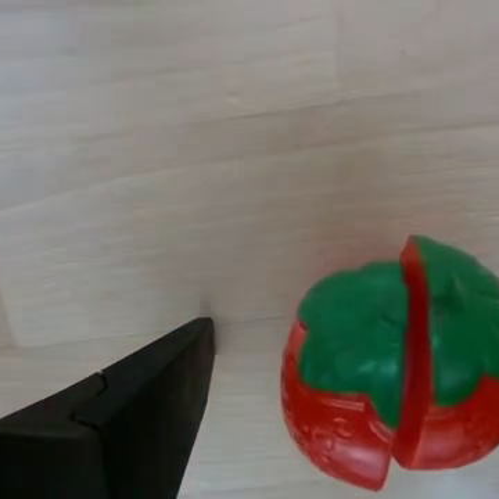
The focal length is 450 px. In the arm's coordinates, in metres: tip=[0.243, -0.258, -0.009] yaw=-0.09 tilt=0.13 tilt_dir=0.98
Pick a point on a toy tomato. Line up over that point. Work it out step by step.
Toy tomato: pixel (406, 355)
Going straight down, the gripper lands at: (334, 332)
Error right in the image ≈ 0.007 m
Error up in the image ≈ 0.010 m, ignoring height (the point only appears below the landing spot because of the viewpoint)
Image right, in the arm's axes = (cos(yaw), sin(yaw)) = (cos(-0.09), sin(-0.09)) = (0.996, -0.090)
Image up, in the arm's axes = (-sin(yaw), cos(yaw)) = (0.090, 0.996)
Move = error right * image right + error up * image up = 0.007 * (0.996, -0.090) + 0.010 * (0.090, 0.996) = (0.008, 0.009) m
Goal = tip + move = (0.243, -0.258) + (0.008, 0.009) = (0.251, -0.249) m
Distance to move = sqrt(0.008^2 + 0.009^2) = 0.012 m
Already lined up (within 0.02 m)? 0.012 < 0.02, so yes
